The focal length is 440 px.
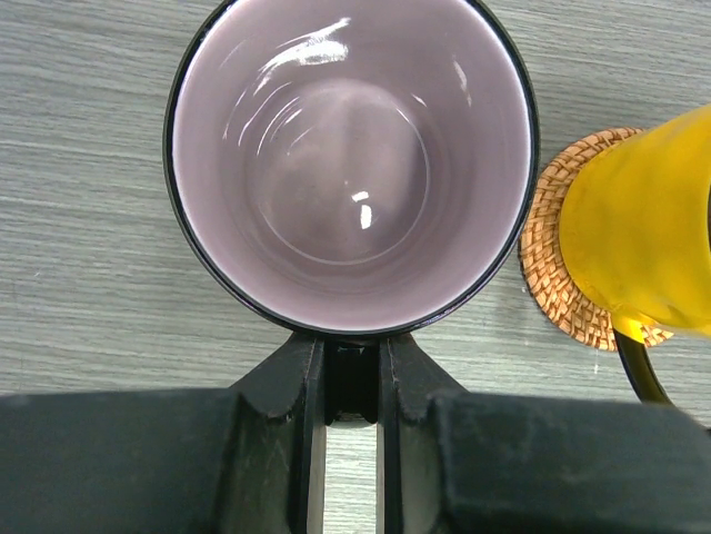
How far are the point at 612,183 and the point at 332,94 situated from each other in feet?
0.363

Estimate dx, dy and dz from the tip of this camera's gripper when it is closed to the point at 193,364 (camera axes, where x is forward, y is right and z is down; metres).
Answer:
(0.044, -0.070, 0.026)

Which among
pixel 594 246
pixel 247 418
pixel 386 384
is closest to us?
pixel 247 418

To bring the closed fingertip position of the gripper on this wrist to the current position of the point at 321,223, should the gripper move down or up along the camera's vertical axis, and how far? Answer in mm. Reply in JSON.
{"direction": "up", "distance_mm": 32}

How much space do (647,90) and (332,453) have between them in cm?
23.1

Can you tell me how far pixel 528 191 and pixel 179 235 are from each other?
0.483 ft

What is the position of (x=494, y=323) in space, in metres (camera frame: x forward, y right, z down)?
(0.208, 0.066, 0.026)

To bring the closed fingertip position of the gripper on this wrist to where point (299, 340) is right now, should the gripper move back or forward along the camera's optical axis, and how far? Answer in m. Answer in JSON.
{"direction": "back", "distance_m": 0.039}

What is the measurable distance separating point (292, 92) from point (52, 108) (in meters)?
0.125

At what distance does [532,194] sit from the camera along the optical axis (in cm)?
10.4

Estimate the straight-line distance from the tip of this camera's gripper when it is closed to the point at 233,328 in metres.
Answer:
0.070

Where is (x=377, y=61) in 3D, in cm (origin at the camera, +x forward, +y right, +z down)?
(12.2, 0.6, -5.8)

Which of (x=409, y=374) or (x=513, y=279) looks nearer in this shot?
(x=409, y=374)

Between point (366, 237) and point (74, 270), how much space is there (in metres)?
0.133

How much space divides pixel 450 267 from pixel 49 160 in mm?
176

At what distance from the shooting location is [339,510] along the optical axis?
0.204m

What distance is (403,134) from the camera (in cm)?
13.7

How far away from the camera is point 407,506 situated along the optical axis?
0.065m

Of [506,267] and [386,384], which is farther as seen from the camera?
[506,267]

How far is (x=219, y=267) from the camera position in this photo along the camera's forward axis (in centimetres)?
9.8

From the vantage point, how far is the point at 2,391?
0.609 feet

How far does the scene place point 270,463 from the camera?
0.174 feet

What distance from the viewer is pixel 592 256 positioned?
0.173 metres

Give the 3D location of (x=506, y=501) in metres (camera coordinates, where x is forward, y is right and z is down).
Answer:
(0.030, 0.011, 0.016)

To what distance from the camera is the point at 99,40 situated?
0.603 feet

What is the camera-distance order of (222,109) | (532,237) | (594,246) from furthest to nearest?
1. (532,237)
2. (594,246)
3. (222,109)

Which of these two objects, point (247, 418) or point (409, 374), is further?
point (409, 374)
